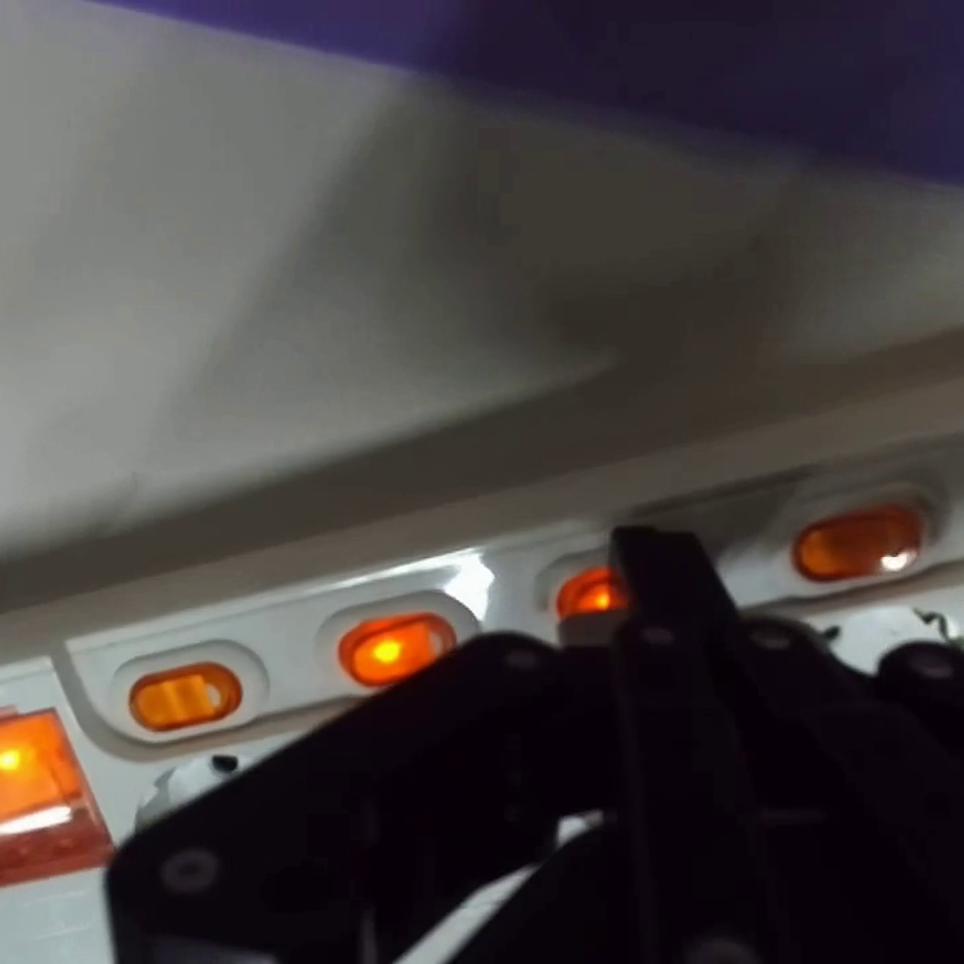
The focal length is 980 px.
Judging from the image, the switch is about 23 mm long.
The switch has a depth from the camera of 169 mm.
